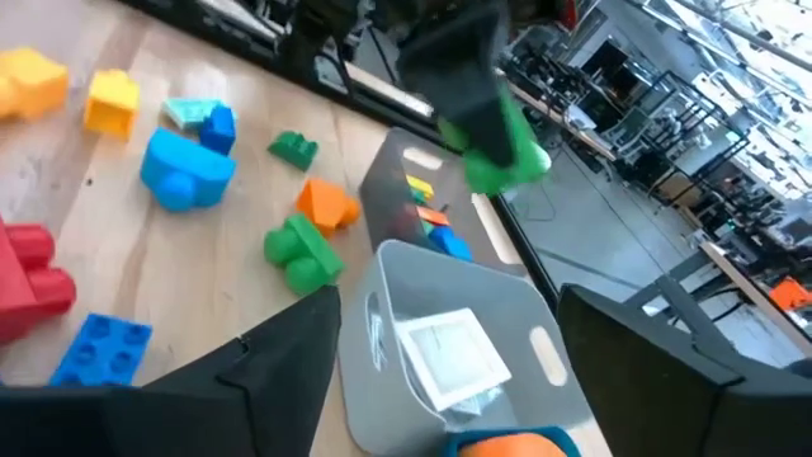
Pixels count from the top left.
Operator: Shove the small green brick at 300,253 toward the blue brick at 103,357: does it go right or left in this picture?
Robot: left
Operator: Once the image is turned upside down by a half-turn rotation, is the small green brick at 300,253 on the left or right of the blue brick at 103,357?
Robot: left
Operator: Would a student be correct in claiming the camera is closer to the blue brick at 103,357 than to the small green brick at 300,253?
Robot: yes
